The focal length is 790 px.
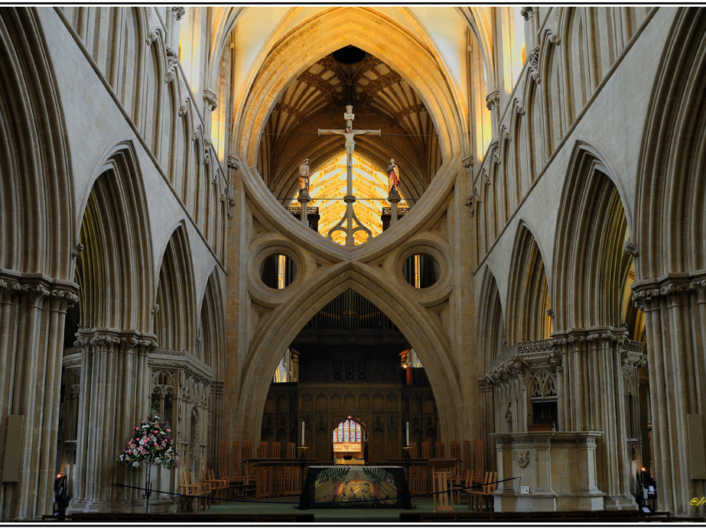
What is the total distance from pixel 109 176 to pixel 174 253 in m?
3.89

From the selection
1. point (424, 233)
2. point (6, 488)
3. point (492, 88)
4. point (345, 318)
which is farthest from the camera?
point (345, 318)

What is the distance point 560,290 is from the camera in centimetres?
1407

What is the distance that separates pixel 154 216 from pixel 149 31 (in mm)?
3246

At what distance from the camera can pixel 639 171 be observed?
1043 cm

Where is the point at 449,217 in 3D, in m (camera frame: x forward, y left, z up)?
(22.97, -2.80, 1.36)

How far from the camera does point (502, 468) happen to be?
37.2 feet

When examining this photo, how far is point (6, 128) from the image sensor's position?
30.6ft

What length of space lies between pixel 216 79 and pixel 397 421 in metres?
12.8

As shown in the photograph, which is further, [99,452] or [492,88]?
[492,88]

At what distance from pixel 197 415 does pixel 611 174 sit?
426 inches

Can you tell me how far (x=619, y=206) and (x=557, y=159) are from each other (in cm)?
148

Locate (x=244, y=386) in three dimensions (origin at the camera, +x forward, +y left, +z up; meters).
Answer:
(21.24, 2.90, -3.26)

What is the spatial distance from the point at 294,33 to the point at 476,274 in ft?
29.0

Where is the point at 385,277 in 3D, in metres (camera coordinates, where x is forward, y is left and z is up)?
(22.47, -0.91, -0.38)

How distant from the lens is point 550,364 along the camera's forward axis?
15.2 meters

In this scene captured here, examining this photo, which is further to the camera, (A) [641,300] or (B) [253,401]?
(B) [253,401]

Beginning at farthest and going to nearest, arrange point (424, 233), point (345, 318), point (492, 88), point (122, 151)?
1. point (345, 318)
2. point (424, 233)
3. point (492, 88)
4. point (122, 151)

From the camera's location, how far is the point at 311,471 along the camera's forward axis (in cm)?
1468

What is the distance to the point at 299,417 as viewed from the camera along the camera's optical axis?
2610 centimetres

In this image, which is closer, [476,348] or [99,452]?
[99,452]

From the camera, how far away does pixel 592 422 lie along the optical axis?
13.4 metres

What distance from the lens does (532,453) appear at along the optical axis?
35.6 ft
